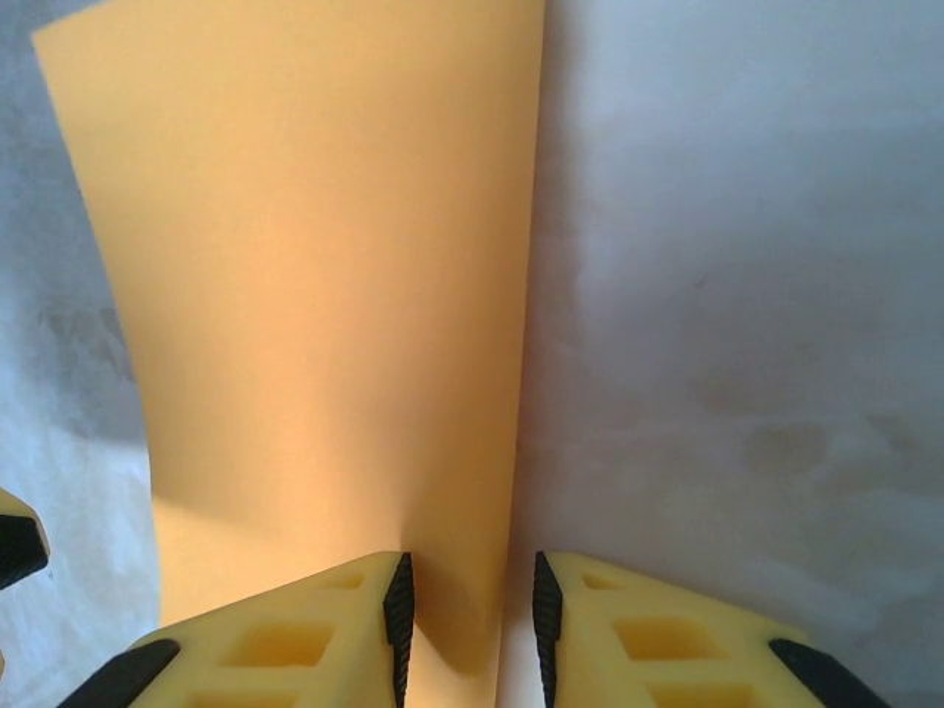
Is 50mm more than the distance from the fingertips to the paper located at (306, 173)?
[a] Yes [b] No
[b]
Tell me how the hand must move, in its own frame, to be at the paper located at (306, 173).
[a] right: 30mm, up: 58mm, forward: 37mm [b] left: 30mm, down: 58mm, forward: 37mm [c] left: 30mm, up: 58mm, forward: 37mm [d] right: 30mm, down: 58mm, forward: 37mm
[c]
